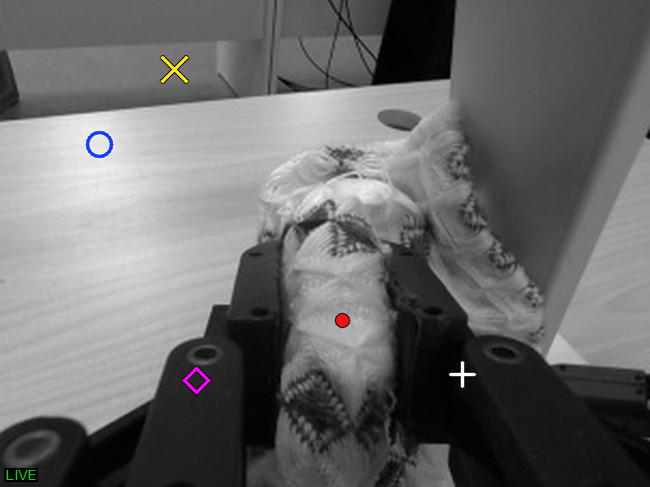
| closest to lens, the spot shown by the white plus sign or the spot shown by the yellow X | the spot shown by the white plus sign |
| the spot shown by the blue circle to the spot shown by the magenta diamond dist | 365mm |
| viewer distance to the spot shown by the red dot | 81mm |
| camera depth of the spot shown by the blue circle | 371mm |
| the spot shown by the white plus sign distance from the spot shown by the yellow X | 2322mm |
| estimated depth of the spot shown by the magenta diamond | 63mm |
